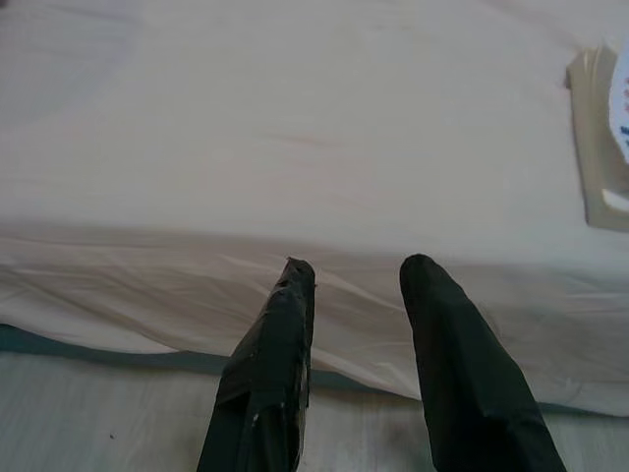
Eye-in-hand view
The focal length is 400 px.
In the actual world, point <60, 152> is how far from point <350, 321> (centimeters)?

27

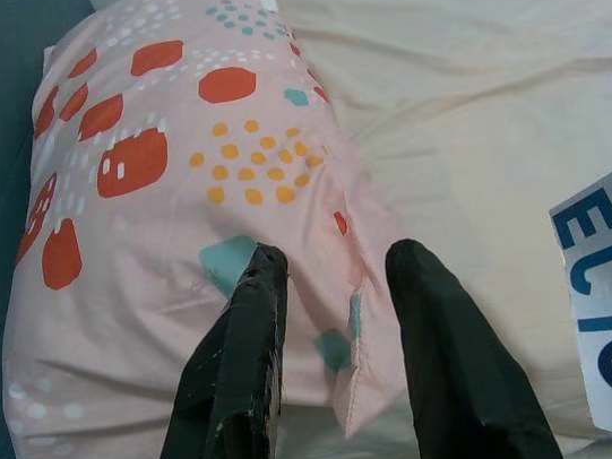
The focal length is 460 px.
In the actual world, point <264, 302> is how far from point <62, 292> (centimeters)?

31

